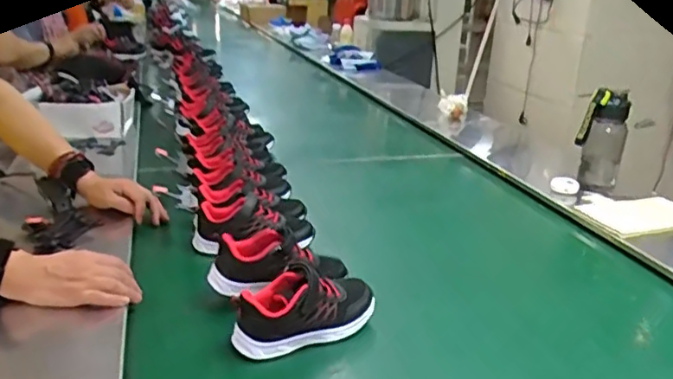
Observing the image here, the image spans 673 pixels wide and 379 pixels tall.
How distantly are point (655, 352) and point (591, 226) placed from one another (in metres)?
0.38

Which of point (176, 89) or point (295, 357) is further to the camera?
point (176, 89)

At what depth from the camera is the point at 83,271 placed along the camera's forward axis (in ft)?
2.44

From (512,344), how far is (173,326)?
0.40 meters

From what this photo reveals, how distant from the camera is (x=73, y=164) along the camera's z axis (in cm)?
98.9

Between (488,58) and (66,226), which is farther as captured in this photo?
(488,58)

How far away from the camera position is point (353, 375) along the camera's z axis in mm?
664

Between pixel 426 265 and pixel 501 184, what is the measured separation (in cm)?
47.6

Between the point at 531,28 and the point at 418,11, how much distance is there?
1.581ft

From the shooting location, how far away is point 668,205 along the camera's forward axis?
113.9 cm

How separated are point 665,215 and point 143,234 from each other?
0.93 m

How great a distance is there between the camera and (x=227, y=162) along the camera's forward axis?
1.08 metres

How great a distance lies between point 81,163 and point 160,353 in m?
0.48

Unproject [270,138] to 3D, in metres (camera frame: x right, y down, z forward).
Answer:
(-0.158, -0.123, 1.421)

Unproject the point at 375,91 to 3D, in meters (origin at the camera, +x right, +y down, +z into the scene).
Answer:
(0.171, -0.426, 2.587)

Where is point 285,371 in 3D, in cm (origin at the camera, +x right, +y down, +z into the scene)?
(-5.9, 20.9, 68.4)

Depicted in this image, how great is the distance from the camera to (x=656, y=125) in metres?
2.37

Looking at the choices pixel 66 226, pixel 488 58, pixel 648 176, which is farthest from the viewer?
pixel 488 58

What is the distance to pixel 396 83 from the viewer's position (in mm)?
2586

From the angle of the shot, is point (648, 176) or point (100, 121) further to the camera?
point (648, 176)

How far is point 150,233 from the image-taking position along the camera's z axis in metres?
1.00

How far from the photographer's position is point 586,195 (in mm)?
1115

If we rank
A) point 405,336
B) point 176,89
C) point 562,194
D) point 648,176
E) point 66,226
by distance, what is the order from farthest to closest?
1. point 648,176
2. point 176,89
3. point 562,194
4. point 66,226
5. point 405,336
